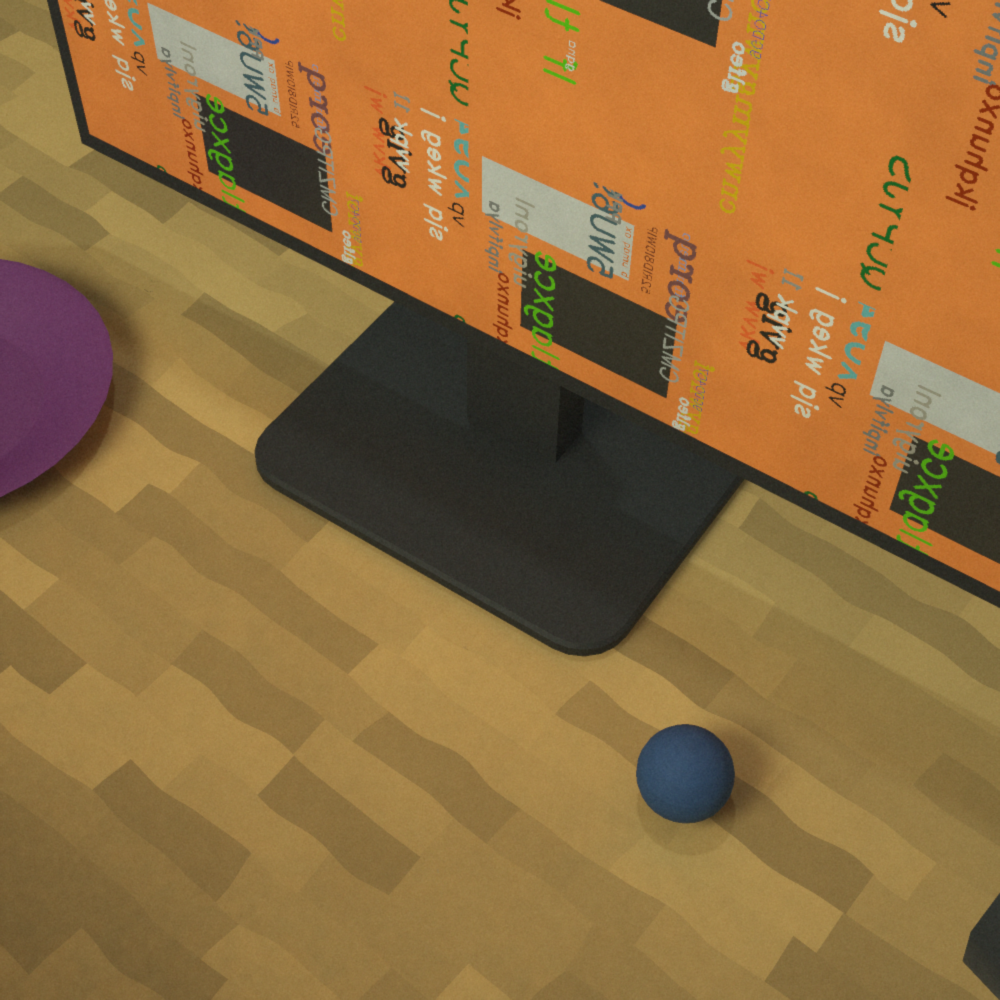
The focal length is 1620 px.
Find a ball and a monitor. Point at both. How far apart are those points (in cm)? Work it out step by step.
Ball: pixel (685, 773), depth ≈ 68.6 cm
Monitor: pixel (603, 261), depth ≈ 68.8 cm
Gap in the image plane ≈ 22.0 cm
Depth gap = 68.8 − 68.6 = 0.2 cm
Total distance = √(gap in the image plane² + depth gap²) = √(22.0² + 0.2²) = 22.0 cm
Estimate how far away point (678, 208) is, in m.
0.64
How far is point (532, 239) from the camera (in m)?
0.70
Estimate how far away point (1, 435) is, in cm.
84.3
